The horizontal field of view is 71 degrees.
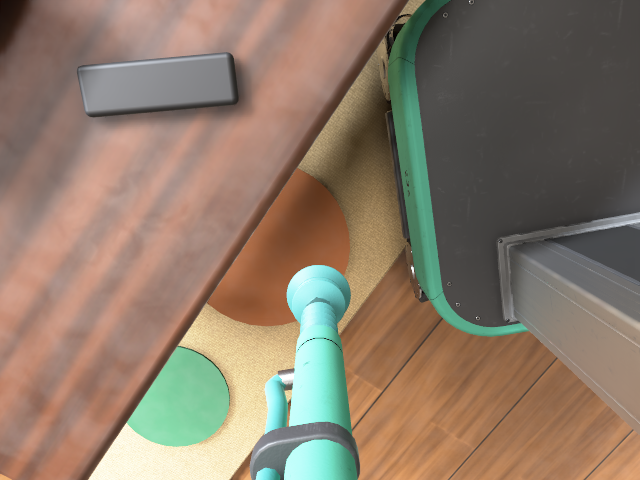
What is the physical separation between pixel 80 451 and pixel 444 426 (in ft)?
2.735

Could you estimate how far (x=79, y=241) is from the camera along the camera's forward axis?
44.0 cm

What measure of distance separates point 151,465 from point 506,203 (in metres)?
0.996

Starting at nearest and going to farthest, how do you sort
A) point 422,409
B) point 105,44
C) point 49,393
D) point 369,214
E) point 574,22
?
point 105,44
point 49,393
point 574,22
point 369,214
point 422,409

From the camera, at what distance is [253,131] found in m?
0.416

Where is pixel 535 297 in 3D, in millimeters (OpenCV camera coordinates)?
(295, 79, 612)

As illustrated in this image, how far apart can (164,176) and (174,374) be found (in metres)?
0.714

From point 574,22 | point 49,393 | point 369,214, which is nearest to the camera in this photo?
point 49,393

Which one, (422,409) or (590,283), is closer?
(590,283)

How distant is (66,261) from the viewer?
44.5 cm

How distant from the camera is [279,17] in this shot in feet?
1.290

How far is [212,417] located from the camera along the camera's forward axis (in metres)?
1.039

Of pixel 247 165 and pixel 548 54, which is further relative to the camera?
pixel 548 54

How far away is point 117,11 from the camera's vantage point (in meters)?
0.391

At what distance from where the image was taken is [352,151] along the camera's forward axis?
2.964 ft

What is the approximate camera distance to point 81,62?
0.401 metres

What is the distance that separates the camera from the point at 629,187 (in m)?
0.675

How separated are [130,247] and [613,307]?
48.2 cm

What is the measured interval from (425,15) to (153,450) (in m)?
1.076

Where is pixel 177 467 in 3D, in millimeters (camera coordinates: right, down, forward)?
(-344, 549, 1079)

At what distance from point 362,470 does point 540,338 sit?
676mm

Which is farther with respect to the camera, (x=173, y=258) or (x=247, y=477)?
(x=247, y=477)

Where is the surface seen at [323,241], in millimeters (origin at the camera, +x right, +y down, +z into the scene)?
(7, 3, 940)
